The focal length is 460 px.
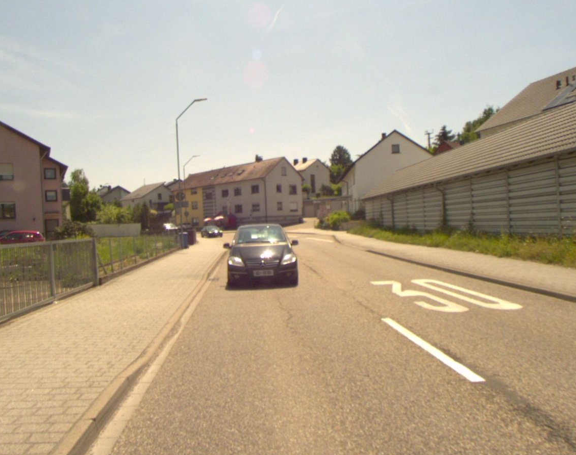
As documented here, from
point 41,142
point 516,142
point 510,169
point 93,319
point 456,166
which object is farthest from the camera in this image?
point 41,142

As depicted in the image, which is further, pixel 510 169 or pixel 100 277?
pixel 510 169

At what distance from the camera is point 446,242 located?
19.7m

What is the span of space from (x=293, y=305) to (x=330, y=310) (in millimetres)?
877

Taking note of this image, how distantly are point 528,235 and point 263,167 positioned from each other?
60.1 metres

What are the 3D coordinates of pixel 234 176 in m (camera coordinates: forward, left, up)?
(75.72, 9.16, 8.29)

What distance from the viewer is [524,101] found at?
4083 centimetres

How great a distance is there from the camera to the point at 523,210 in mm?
16192

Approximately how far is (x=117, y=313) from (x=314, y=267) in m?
8.66

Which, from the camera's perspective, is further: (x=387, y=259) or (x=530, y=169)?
(x=387, y=259)

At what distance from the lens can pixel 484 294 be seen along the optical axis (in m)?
9.65

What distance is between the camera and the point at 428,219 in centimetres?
2486

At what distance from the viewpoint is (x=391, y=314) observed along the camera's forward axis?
26.5 ft

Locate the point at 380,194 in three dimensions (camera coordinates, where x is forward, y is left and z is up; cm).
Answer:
(3196, -600, 224)

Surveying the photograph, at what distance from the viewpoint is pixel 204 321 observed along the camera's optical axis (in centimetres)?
816

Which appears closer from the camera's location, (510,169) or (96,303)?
(96,303)

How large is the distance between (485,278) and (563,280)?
149 cm

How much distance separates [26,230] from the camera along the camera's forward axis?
3299 centimetres

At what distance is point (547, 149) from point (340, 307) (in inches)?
384

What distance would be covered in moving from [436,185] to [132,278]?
1477cm

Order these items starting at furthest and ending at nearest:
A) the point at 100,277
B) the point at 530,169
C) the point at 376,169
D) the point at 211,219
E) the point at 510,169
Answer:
1. the point at 211,219
2. the point at 376,169
3. the point at 510,169
4. the point at 530,169
5. the point at 100,277

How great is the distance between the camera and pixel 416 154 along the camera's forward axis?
4904cm

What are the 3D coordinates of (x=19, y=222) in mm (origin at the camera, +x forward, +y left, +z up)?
(32766, 20128, 345)
